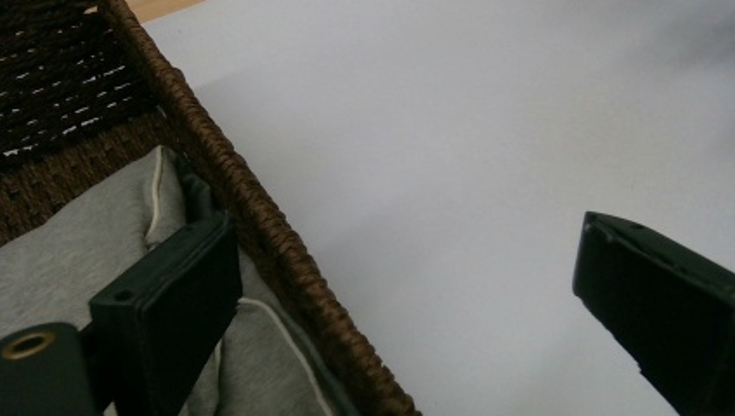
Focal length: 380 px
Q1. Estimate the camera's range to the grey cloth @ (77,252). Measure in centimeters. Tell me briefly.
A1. The grey cloth @ (77,252) is at a depth of 18 cm.

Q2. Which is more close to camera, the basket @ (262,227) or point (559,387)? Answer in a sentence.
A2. Comparing the basket @ (262,227) and point (559,387), the smaller distance from the camera belongs to the basket @ (262,227).

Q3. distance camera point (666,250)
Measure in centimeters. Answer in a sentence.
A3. In this image, the depth of point (666,250) is roughly 7 cm.

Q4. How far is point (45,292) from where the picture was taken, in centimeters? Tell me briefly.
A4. The z-distance from the camera to point (45,292) is 18 cm.

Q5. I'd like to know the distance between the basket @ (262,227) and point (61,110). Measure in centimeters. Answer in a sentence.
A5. Point (61,110) lies at a distance from the basket @ (262,227) of about 24 cm.

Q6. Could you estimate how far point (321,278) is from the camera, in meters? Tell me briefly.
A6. The camera is separated from point (321,278) by 0.09 m.

